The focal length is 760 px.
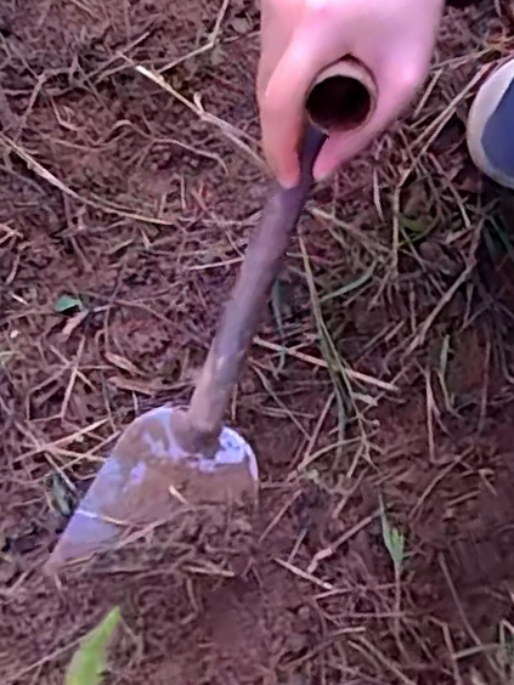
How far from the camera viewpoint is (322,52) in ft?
1.000

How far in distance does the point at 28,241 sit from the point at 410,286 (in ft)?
0.812

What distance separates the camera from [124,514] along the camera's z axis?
41.9cm

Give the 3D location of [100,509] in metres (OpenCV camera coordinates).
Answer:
(-0.085, 0.089, 0.418)

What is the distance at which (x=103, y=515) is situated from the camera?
0.416 metres

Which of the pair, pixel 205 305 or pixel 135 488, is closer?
pixel 135 488

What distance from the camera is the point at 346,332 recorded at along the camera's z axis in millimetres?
488

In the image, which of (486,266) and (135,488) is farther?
(486,266)

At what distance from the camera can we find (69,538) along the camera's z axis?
1.376ft

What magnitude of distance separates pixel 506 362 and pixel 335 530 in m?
0.150

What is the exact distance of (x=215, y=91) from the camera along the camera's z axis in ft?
1.643

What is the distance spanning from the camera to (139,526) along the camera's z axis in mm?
419

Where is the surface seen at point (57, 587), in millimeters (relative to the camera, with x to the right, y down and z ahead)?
(-118, 143, 461)

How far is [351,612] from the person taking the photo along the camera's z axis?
46.1 cm

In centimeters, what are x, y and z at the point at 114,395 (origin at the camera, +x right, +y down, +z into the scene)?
(-8.9, 3.2, 47.4)

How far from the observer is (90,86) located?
0.486 meters

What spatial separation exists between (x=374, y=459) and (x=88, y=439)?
6.94 inches

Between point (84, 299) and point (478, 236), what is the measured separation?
259 mm

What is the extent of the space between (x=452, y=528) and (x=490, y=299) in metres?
0.143

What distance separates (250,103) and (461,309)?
0.194 metres

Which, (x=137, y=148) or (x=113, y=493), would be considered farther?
(x=137, y=148)
